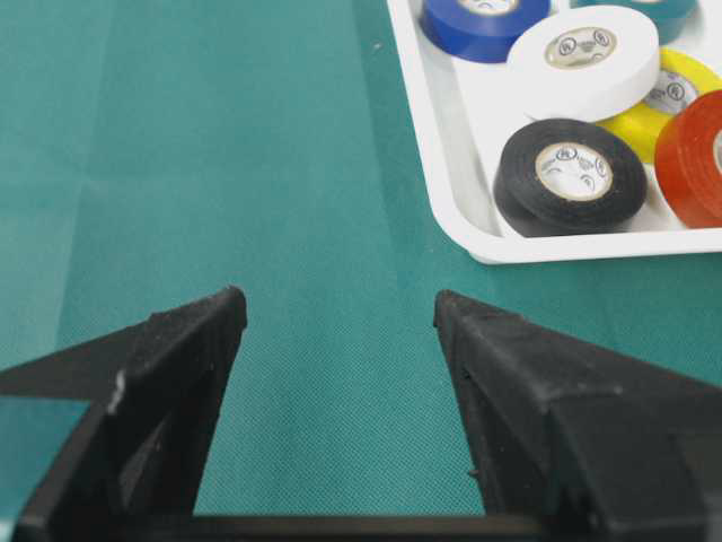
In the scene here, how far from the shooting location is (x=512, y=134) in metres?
0.36

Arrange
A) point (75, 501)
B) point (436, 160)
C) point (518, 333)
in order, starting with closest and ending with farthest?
point (75, 501) → point (518, 333) → point (436, 160)

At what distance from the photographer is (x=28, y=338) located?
30.6 centimetres

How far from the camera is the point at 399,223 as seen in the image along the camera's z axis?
35.3 cm

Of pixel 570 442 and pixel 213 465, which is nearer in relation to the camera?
pixel 570 442

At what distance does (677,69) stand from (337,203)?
0.646ft

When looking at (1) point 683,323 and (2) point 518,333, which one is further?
(1) point 683,323

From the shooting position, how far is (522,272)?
0.34 m

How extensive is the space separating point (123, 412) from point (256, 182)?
0.917ft

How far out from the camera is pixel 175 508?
0.384 feet

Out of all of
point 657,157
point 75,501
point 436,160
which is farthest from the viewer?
point 657,157

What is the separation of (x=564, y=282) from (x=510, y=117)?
0.350 feet

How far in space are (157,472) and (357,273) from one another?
22.1 centimetres

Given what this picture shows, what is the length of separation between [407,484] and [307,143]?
18.3cm

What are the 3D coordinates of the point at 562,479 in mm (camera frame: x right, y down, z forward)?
(27, 25, 94)

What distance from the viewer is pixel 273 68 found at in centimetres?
40.9

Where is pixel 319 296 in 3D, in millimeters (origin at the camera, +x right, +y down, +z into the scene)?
(-16, 6, 326)

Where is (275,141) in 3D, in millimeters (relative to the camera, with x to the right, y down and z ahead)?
(-41, -72, 378)

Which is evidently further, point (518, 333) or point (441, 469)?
point (441, 469)

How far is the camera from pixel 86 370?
0.10 metres

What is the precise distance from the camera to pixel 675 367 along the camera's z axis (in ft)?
1.04

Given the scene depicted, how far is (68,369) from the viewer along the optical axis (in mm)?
97

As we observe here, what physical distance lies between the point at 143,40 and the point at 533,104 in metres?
0.22
